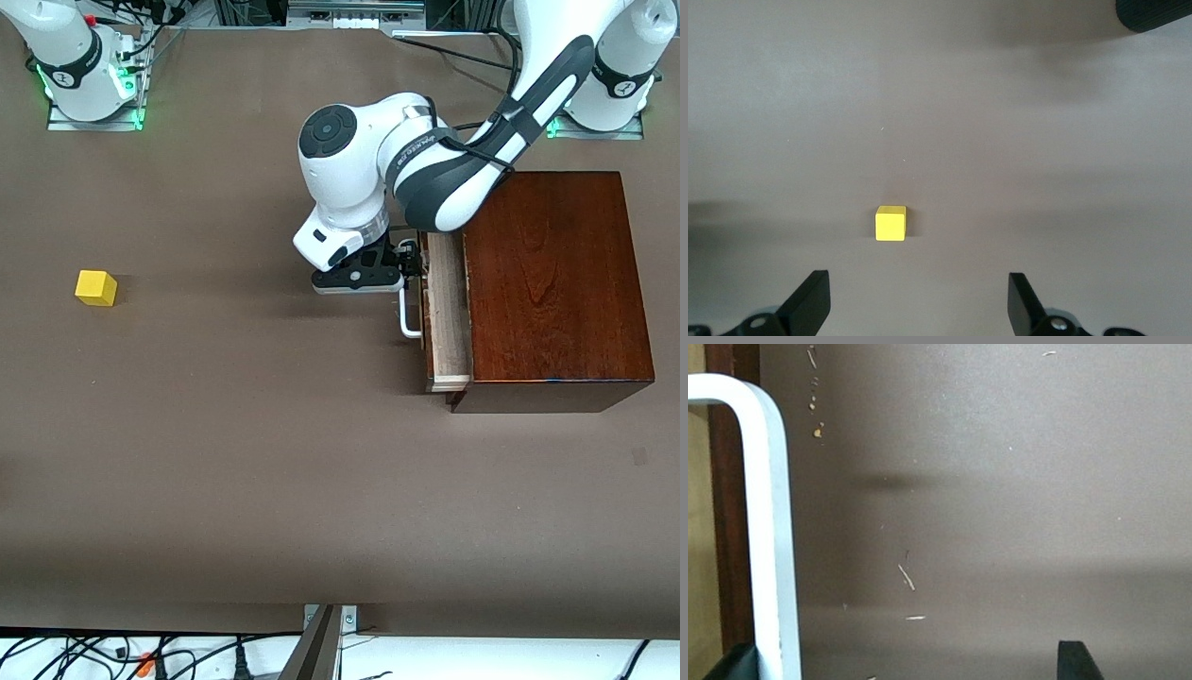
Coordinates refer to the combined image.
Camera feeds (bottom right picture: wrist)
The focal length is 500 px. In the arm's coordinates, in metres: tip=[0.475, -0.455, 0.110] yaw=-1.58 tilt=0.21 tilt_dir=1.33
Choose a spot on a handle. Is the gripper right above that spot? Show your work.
Handle: at (773, 575)
Spot straight below the gripper: (968, 566)
Gap right in the picture ≈ -0.032 m
Gap up in the picture ≈ 0.032 m
Picture right, in the arm's axes = (cos(yaw), sin(yaw)) = (cos(-1.58), sin(-1.58)) = (-0.009, -1.000)
Picture up, in the arm's axes = (-sin(yaw), cos(yaw)) = (1.000, -0.009)
Move = gap right · picture right + gap up · picture up = -0.032 · (-0.009, -1.000) + 0.032 · (1.000, -0.009) = (0.032, 0.032) m
New position = tip + move = (0.475, -0.455) + (0.032, 0.032) = (0.507, -0.423) m
Length of the move = √(0.032² + 0.032²) = 0.045 m
Lined up (within 0.02 m)? 0.045 ≥ 0.02, so no
